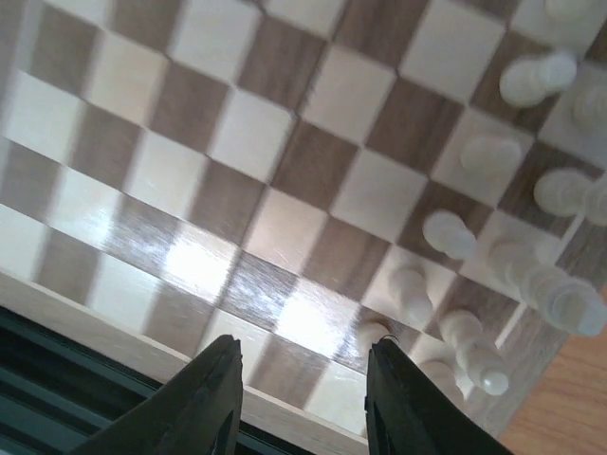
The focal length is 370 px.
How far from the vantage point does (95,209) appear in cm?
16.9

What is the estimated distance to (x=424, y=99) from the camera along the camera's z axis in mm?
144

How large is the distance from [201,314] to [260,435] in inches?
3.59

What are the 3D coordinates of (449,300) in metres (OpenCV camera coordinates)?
(0.063, 0.032, 0.160)

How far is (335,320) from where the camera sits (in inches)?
6.56

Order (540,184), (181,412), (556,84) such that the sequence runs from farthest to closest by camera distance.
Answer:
(540,184) > (556,84) > (181,412)

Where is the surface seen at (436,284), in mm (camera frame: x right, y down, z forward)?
(57, 25, 159)

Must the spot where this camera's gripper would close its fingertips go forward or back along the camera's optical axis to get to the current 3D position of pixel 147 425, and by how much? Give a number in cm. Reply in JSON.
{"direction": "back", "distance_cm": 4.2}

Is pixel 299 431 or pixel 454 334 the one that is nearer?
pixel 454 334

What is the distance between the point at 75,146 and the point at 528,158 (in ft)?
0.629

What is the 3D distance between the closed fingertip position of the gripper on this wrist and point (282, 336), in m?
0.078

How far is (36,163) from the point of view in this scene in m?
0.169

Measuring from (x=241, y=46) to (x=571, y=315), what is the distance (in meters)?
0.146

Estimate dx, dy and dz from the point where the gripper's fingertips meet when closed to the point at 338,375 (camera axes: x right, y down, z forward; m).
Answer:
(0.015, 0.036, 0.077)

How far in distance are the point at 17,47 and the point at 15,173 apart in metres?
0.055

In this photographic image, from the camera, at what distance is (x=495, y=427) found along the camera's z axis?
0.556ft

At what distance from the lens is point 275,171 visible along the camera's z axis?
0.156 meters

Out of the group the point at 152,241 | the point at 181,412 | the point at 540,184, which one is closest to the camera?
the point at 181,412

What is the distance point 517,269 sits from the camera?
5.34 inches

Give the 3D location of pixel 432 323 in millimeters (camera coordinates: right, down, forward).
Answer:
(57, 42, 162)

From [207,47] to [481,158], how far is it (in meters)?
0.114

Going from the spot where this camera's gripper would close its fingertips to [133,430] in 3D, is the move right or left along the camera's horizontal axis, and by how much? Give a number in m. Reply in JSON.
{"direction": "left", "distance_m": 0.025}

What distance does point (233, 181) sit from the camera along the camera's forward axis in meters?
0.158

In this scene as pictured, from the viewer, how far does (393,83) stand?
0.472 feet

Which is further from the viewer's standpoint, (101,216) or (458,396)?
(101,216)

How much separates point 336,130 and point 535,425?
0.607 feet
